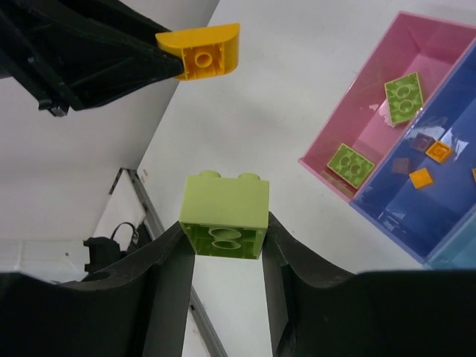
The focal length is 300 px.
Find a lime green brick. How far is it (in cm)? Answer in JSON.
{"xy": [224, 213], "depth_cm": 10.9}
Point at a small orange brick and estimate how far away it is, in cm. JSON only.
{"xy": [420, 178], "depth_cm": 28.1}
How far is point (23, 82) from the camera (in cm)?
19.1
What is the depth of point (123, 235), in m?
0.746
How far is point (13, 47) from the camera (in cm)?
17.6
